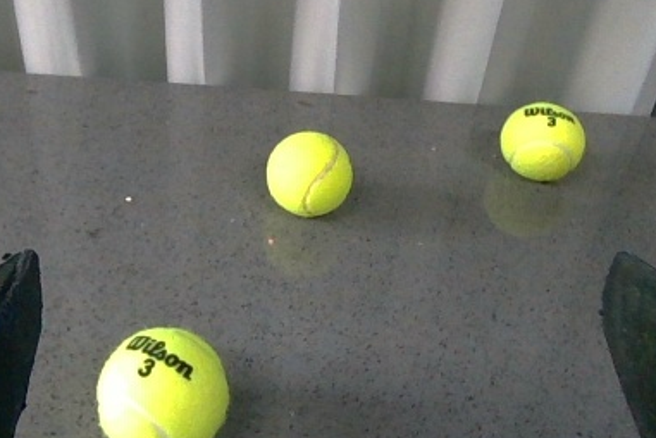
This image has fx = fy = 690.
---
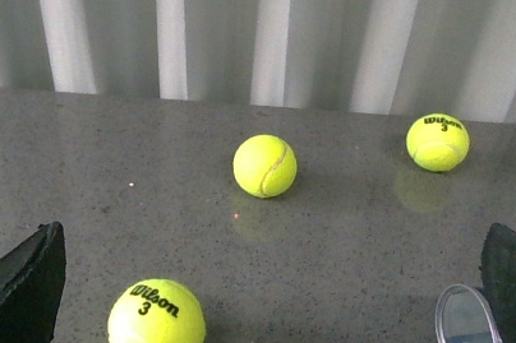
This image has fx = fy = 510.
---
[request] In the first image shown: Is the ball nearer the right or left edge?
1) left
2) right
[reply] 1)
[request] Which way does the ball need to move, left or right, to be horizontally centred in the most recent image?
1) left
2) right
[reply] 2)
